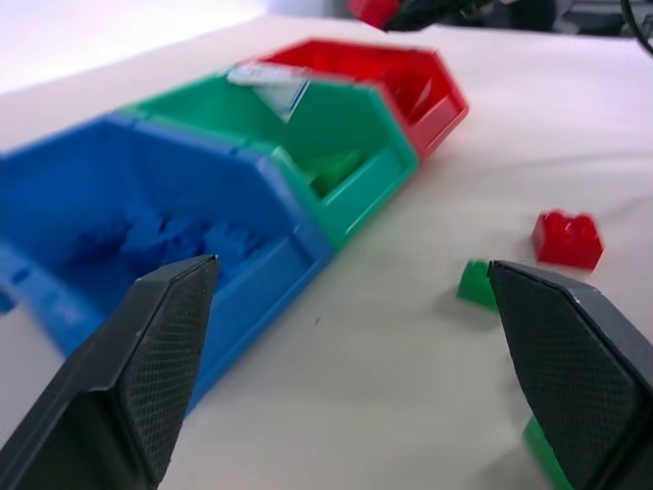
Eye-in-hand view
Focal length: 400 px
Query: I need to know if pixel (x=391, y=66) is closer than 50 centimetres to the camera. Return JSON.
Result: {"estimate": true}
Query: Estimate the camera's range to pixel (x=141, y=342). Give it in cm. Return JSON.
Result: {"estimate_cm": 6.2}
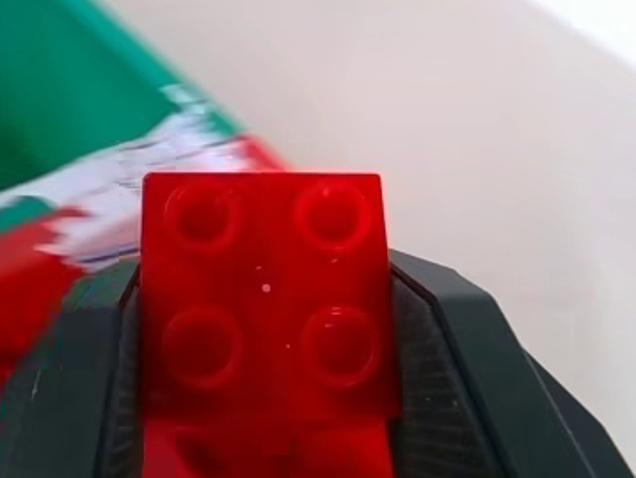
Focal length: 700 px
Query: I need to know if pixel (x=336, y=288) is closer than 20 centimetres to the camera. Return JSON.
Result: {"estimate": true}
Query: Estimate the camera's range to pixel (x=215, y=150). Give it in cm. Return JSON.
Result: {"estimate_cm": 19.5}
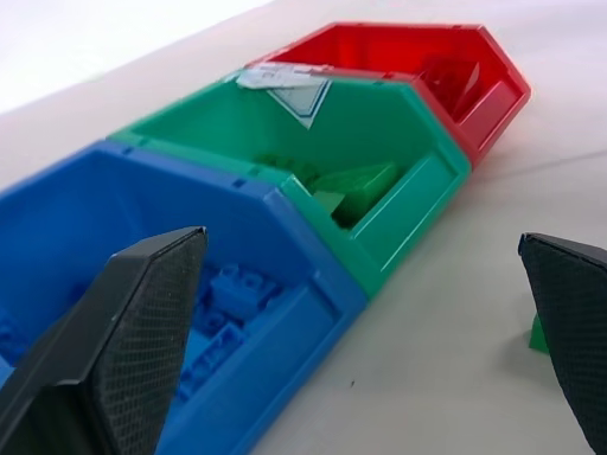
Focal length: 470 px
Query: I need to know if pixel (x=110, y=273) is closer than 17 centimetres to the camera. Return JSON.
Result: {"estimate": true}
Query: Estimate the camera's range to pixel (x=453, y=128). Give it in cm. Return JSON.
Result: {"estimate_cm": 27.2}
